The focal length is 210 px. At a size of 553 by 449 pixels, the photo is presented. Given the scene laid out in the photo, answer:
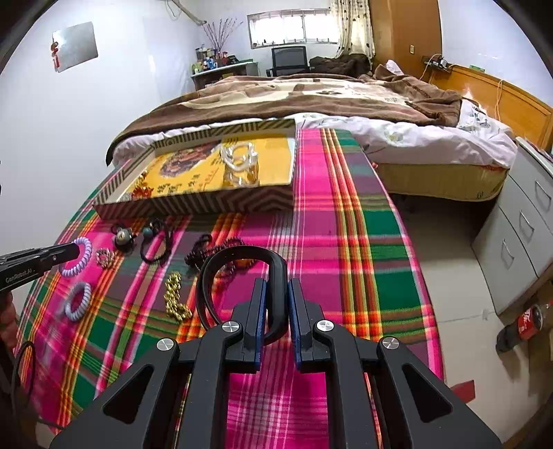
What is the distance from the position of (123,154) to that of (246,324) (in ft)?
3.226

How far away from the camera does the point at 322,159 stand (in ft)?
0.997

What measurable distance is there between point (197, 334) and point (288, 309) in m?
0.087

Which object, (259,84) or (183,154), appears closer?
(183,154)

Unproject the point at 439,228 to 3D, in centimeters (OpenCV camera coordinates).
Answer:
(81.6, -1.8, 82.1)

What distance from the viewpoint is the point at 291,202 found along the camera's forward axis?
0.731 feet

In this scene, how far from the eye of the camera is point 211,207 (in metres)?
0.235

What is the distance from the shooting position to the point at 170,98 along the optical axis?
1.731m

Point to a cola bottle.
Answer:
(521,326)

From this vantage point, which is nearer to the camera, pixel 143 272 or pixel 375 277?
pixel 375 277

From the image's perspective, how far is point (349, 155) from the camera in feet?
1.008

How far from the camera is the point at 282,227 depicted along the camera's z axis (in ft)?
0.705

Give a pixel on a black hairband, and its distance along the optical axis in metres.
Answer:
[241, 254], 0.143 metres

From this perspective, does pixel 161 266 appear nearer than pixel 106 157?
Yes

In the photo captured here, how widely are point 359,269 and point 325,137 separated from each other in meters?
0.283

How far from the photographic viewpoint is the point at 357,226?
0.204 metres

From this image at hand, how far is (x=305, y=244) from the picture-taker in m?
0.196

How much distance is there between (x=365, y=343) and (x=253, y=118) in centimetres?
73.1

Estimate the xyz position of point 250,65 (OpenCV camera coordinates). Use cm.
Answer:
(-29.4, -201.7, 198.0)
